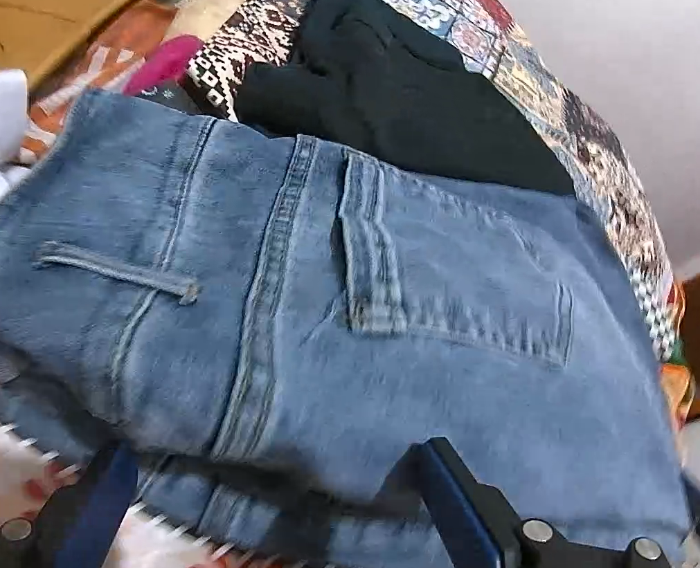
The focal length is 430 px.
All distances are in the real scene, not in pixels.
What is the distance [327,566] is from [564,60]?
1508mm

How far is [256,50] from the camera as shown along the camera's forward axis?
0.30 meters

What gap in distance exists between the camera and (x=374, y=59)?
12.25 inches

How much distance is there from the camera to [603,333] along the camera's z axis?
21.4 cm

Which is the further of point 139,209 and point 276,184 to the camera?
point 276,184

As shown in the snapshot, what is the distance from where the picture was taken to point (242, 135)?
0.19 metres

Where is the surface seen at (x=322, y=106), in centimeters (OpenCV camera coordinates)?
(-1.5, -11.9, 26.7)

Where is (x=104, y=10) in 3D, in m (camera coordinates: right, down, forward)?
(-0.205, -0.260, 0.281)

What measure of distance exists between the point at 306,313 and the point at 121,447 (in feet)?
0.24

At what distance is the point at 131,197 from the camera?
145 mm

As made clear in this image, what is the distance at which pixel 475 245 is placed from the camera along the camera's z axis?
0.20 meters

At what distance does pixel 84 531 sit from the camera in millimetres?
62

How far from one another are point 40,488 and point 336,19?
0.42 metres

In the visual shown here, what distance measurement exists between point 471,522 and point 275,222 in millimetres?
124

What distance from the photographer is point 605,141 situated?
0.64m

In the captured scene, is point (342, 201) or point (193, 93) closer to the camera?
point (342, 201)

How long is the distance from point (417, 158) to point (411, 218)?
0.10m

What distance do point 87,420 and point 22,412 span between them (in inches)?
1.12

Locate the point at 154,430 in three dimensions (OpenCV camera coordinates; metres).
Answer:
(-0.057, 0.043, 0.111)

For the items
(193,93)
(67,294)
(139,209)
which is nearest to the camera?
(67,294)

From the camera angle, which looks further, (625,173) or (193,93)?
(625,173)

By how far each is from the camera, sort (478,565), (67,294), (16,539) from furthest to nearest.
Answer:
(67,294), (478,565), (16,539)

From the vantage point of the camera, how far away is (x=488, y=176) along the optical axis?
11.50 inches
